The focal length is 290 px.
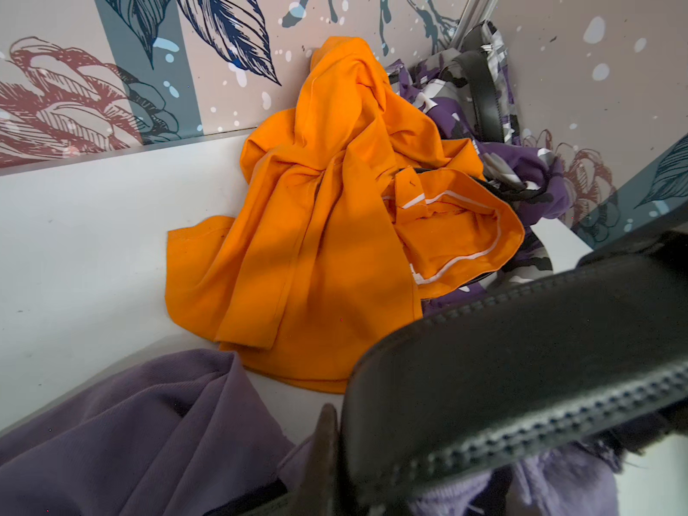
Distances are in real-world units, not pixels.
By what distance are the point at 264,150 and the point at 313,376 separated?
0.953 ft

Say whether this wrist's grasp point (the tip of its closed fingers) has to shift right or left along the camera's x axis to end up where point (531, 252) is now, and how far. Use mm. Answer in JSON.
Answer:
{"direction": "right", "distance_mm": 275}

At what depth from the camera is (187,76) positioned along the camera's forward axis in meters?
0.411

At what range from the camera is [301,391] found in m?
0.283

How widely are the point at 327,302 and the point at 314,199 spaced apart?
0.123 m

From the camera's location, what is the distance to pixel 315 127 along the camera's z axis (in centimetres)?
42.5

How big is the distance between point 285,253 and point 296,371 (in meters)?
0.113

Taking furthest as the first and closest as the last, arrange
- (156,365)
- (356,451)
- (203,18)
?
(203,18) > (156,365) > (356,451)

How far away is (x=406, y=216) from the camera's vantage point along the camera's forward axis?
1.369ft

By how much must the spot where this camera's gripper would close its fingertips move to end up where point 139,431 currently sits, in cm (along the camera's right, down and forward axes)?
(-13.2, 5.6, 9.3)

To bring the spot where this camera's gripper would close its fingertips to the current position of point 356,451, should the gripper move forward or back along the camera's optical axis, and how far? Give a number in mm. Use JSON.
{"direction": "back", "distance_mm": 31}

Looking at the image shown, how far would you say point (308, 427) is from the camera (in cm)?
26.9

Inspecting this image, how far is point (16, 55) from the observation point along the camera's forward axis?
0.305m

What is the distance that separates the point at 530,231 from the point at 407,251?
207 mm

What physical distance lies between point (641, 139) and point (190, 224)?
0.697 meters

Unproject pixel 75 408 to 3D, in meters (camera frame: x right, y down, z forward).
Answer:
(-0.193, 0.101, 0.209)

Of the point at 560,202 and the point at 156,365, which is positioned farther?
the point at 560,202

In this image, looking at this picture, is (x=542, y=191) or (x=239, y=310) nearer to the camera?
(x=239, y=310)

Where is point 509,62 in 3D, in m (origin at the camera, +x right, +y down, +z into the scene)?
(0.341, -0.377, 0.590)

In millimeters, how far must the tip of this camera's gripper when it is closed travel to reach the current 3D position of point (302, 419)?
201

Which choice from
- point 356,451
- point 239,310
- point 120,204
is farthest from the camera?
point 120,204

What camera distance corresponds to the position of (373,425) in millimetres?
66

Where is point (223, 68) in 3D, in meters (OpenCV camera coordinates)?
(-0.181, -0.267, 0.431)

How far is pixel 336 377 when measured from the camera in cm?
29.0

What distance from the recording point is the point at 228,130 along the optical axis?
49.6cm

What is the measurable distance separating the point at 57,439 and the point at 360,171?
1.080ft

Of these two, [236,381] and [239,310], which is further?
[239,310]
